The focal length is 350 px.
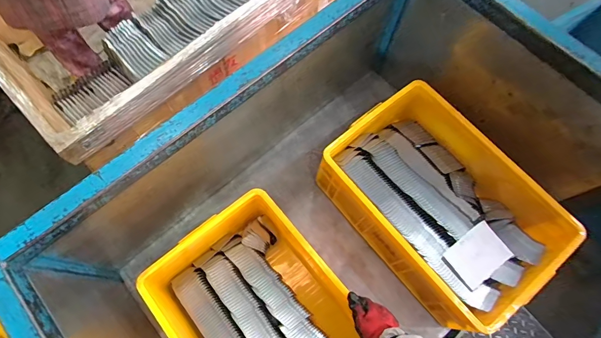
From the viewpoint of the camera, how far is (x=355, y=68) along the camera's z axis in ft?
3.547

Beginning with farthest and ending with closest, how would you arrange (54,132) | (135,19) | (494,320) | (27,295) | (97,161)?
(135,19) > (97,161) > (54,132) > (494,320) > (27,295)

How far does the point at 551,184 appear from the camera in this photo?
0.891 metres

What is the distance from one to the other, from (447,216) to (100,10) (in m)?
1.563

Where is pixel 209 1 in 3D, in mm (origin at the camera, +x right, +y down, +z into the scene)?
(-414, -758, 1604)

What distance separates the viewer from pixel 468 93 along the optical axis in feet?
2.869

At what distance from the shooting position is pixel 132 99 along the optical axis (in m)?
1.130

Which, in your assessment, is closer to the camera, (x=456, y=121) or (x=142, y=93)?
(x=456, y=121)

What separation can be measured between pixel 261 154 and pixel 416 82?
1.424 ft

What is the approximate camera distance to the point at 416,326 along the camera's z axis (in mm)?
882

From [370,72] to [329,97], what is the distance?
15.2cm

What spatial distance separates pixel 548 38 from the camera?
2.235ft

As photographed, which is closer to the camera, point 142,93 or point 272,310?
point 272,310

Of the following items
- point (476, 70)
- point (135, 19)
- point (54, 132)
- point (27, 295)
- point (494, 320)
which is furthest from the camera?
point (135, 19)

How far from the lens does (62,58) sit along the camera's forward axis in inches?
63.77

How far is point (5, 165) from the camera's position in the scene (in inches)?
68.12

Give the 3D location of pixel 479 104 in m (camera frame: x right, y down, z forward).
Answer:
(0.423, -0.152, 0.872)

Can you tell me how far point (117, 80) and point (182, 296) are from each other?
3.564 ft

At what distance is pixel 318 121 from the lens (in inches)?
41.38

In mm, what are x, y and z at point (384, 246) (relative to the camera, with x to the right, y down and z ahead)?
(205, 191, 884)

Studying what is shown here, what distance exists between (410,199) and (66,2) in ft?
4.664

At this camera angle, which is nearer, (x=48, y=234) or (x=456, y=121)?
(x=48, y=234)

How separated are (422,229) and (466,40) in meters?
0.428
